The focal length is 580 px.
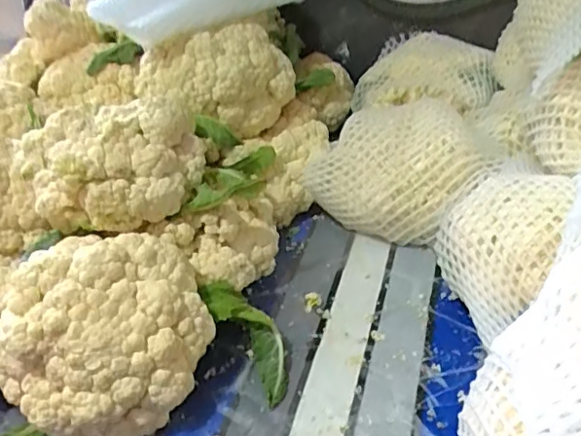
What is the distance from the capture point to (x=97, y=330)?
472 mm

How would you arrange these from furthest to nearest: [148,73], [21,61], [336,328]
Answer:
[21,61], [148,73], [336,328]

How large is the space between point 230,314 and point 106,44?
1.451ft

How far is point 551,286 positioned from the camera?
14.34 inches

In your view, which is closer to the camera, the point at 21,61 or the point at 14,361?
the point at 14,361

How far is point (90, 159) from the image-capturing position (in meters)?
0.534

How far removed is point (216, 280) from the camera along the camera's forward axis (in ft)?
1.907

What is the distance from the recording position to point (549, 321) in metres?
0.355

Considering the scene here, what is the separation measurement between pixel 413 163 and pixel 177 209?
0.891 ft

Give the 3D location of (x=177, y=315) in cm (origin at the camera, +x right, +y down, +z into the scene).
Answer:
(-9.9, 8.5, 50.4)

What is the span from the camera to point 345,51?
3.107 feet

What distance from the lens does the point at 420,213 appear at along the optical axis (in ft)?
2.156

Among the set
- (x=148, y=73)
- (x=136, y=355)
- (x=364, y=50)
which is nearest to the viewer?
(x=136, y=355)

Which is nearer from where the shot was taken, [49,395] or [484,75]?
[49,395]

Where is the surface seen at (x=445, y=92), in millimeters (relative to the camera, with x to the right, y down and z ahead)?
(211, -170, 781)

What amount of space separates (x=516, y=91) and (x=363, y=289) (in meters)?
0.318

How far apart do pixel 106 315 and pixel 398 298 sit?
309 millimetres

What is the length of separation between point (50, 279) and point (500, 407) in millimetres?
373

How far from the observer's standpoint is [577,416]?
306 mm

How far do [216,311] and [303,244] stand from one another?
193mm

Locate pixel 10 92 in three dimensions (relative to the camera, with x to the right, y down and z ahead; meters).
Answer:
(-0.341, -0.152, 0.704)

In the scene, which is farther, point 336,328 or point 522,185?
point 336,328

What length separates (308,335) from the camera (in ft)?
1.985
